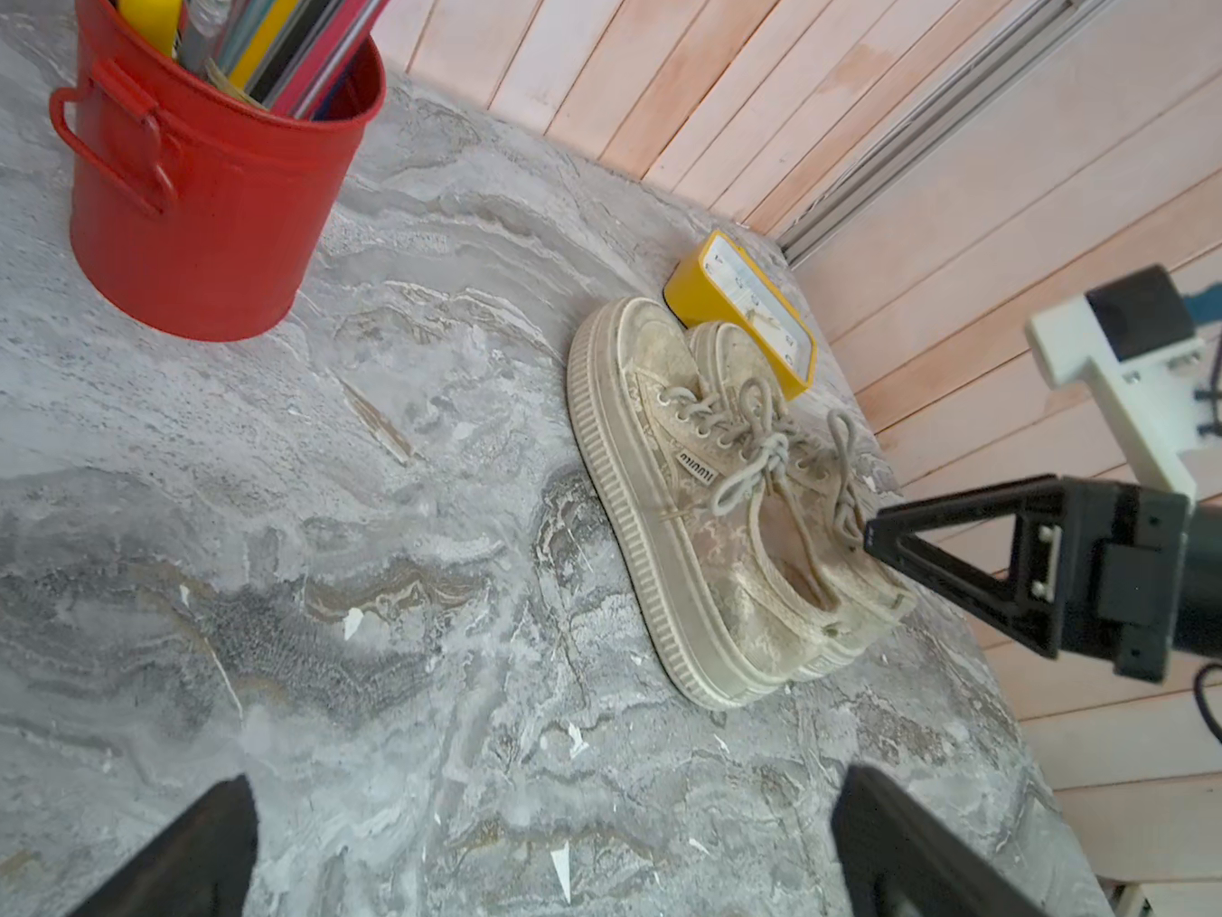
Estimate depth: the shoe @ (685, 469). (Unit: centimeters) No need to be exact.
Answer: 35 cm or so.
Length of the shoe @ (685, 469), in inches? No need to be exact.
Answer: Roughly 9 in.
